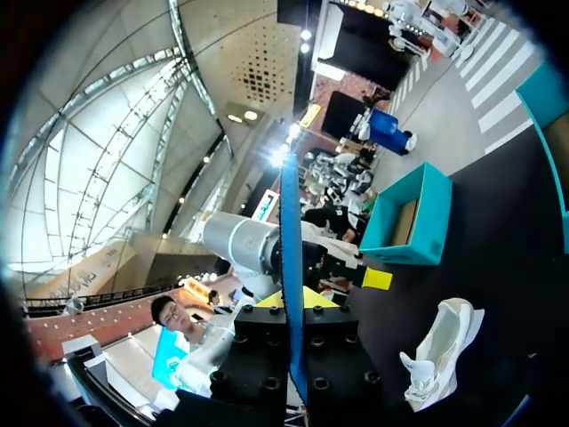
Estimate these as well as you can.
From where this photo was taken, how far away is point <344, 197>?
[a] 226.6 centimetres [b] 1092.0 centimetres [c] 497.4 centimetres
[c] 497.4 centimetres
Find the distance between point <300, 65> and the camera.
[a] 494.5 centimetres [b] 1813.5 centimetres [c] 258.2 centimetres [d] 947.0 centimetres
[a] 494.5 centimetres
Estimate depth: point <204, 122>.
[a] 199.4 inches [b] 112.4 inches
[a] 199.4 inches
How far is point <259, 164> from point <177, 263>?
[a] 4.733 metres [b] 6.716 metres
[a] 4.733 metres
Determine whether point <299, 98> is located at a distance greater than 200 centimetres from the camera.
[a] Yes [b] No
[a] Yes
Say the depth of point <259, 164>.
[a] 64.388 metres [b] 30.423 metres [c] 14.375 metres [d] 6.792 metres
[d] 6.792 metres
